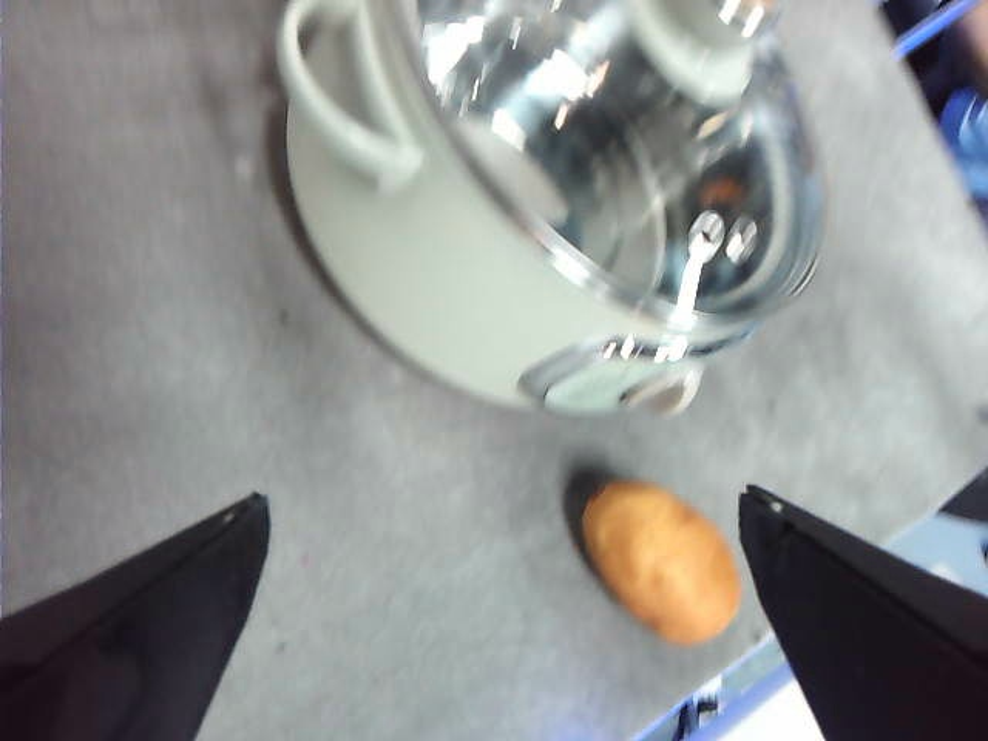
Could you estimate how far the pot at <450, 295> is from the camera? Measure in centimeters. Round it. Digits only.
28
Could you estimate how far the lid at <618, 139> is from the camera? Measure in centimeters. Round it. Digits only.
43
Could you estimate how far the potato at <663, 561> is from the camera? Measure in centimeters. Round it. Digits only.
36
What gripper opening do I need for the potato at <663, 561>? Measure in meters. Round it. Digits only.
0.07
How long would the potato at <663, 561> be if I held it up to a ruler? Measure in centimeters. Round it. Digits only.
10
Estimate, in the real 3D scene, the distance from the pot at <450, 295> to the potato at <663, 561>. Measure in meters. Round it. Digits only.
0.18
